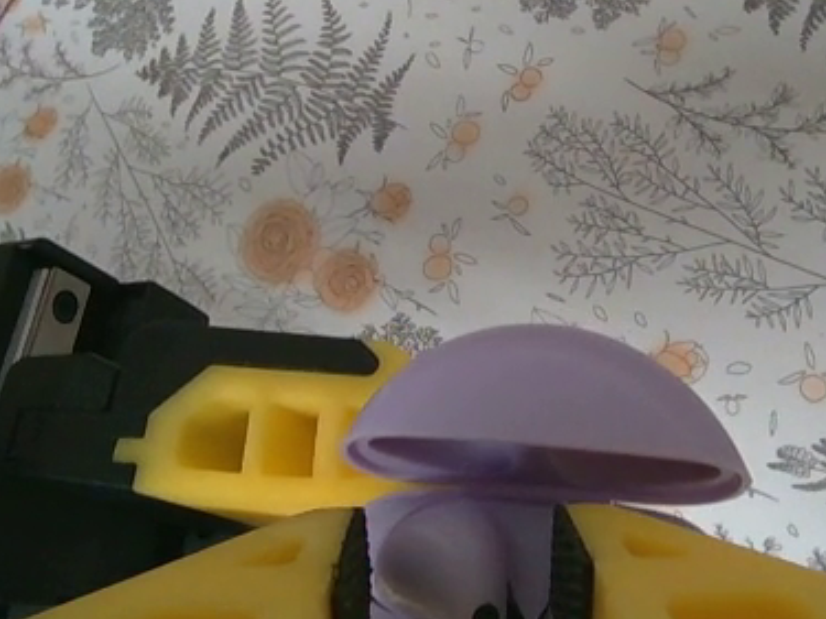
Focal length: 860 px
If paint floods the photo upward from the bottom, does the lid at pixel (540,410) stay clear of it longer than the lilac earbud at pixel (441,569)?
Yes.
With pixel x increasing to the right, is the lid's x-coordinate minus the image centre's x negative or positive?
Positive.
